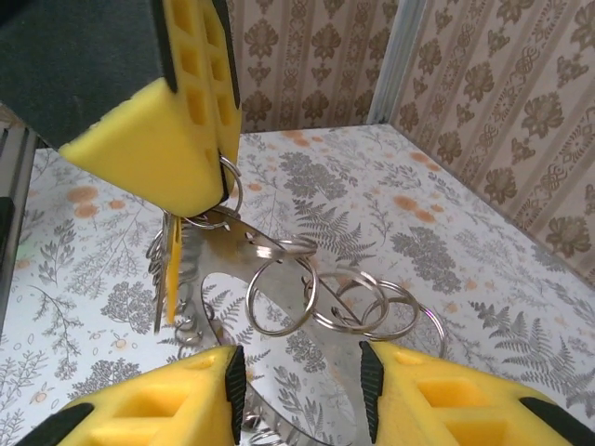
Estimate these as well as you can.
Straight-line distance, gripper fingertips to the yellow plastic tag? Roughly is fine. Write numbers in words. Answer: five centimetres
